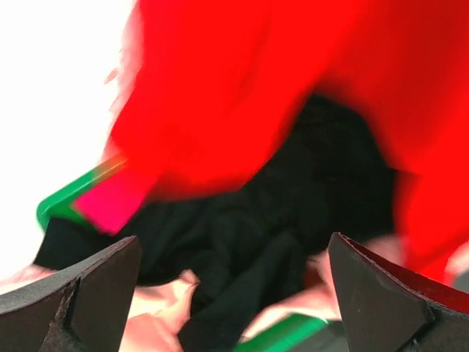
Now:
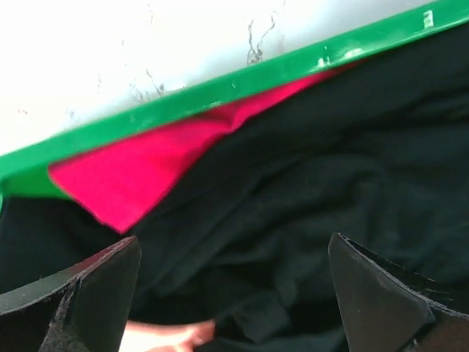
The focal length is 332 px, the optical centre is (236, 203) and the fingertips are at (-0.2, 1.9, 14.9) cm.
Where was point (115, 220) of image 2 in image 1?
[109, 227]
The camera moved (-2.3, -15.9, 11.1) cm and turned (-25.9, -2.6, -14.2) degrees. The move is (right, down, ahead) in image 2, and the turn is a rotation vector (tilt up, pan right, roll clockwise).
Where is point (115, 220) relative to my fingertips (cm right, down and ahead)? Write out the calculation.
Match in image 1: (109, 227)
Lens distortion: small
Without the rotation = (109, 227) rotated by (25.9, 2.6, 14.2) degrees = (132, 39)
Parallax in y = 39 − 220 = -181 px
Pixels from centre = 39 − 203 = -164 px
Depth = (focal length × move down − pixels from centre × move ahead) ÷ parallax = (332 × (-15.9) − (-164) × 11.1) ÷ (-181) = (-5278.8 − (-1820.4)) ÷ (-181) = -3458.4 ÷ (-181) = 19.1 cm
Right of the camera = (x − centre x) × depth ÷ focal length = (115 − 236) × 19.1 ÷ 332 = -7.0 cm
Down from the camera = (y − centre y) × depth ÷ focal length = (220 − 203) × 19.1 ÷ 332 = 1.0 cm
Offset = (right, down, depth) − fingertips = (-7.0, 1.0, 19.1) − (-0.2, 1.9, 14.9) = (-6.8, -0.9, 4.2) cm
Between the fingers? no
